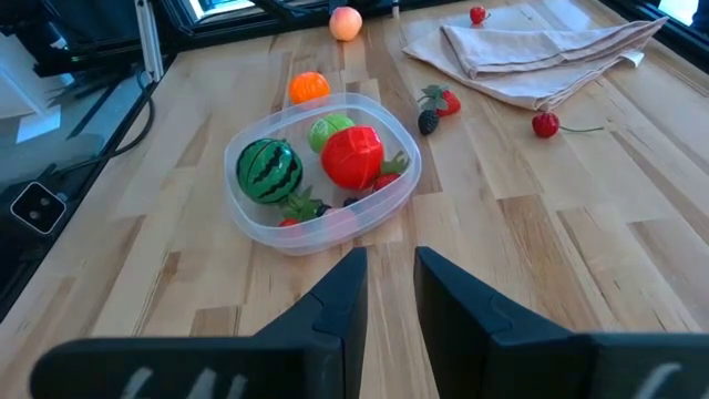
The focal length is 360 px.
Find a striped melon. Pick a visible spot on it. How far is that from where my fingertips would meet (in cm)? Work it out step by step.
Where the fingertips would meet: pixel (397, 263), depth ≈ 10.9 cm
Striped melon: pixel (269, 166), depth ≈ 30.3 cm
Forward = object depth − fingertip depth = 30.3 − 10.9 = 19.4 cm
Right of the fingertips ≈ -8.9 cm
Down from the fingertips ≈ -4.8 cm
Straight-line distance = √(forward² + right² + down²) = √(19.4² + (-8.9)² + (-4.8)²) = 21.9 cm
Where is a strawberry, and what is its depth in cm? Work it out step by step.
Pixel: (441, 101)
Edges: (424, 93), (458, 108)
Apparent span = √((458 − 424)² + (108 − 93)²) = 37 px
Real span ≈ 4.2 cm
Depth = focal length × real span / apparent span = 360 × 4.2 / 37 = 40.9 cm
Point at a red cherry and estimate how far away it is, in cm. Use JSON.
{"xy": [479, 20], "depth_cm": 55.7}
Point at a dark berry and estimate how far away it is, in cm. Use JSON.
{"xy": [427, 118], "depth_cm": 38.5}
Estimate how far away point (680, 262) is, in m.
0.25
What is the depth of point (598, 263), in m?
0.26
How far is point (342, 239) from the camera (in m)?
0.29
